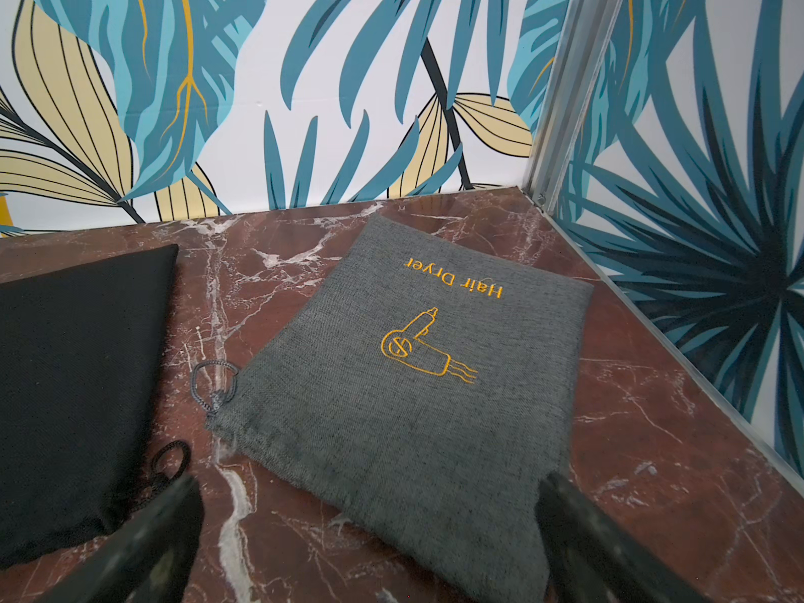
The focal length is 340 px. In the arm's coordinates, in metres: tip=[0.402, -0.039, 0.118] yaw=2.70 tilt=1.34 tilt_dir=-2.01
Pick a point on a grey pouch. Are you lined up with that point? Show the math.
Grey pouch: at (414, 376)
Going straight down, the gripper lands at: (375, 589)
Error right in the picture: about 0.029 m
Error up in the picture: about 0.109 m
Picture right, in the arm's axes = (cos(yaw), sin(yaw)) = (cos(2.70), sin(2.70)) = (-0.904, 0.427)
Picture up, in the arm's axes = (-sin(yaw), cos(yaw)) = (-0.427, -0.904)
Move = error right * picture right + error up * picture up = 0.029 * (-0.904, 0.427) + 0.109 * (-0.427, -0.904) = (-0.073, -0.086) m
Target = tip + move = (0.402, -0.039) + (-0.073, -0.086) = (0.329, -0.125) m
Length of the move = sqrt((-0.073)^2 + (-0.086)^2) = 0.113 m
Lined up (within 0.02 m)? 0.113 >= 0.02, so no
